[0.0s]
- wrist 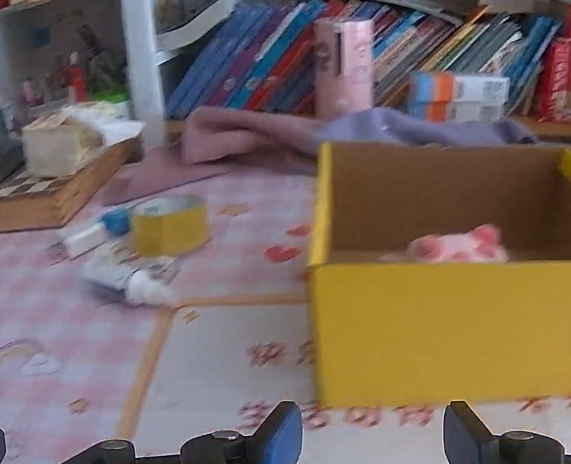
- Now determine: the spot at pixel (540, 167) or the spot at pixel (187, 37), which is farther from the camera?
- the spot at pixel (187, 37)
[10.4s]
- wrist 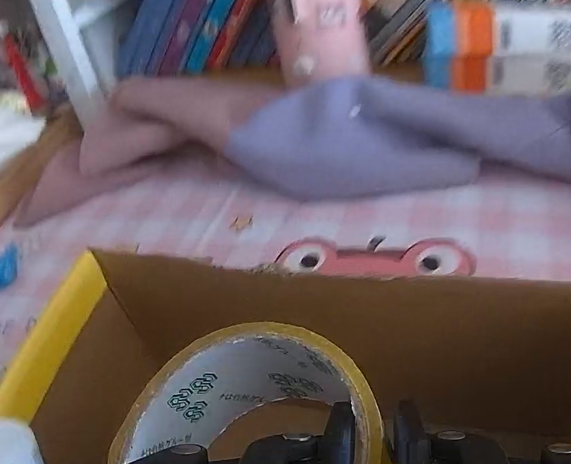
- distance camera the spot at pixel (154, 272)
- around 229 millimetres
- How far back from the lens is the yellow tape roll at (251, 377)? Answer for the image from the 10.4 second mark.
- around 144 millimetres
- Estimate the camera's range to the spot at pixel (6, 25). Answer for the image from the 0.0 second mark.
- around 912 millimetres
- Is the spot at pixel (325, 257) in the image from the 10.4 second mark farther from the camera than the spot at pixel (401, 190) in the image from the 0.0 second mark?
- nope
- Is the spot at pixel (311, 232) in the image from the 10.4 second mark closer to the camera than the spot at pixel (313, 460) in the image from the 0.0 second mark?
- nope
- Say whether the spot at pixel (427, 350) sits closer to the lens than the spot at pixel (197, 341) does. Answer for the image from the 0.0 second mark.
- yep
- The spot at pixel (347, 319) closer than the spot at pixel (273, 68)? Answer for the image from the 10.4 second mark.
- yep
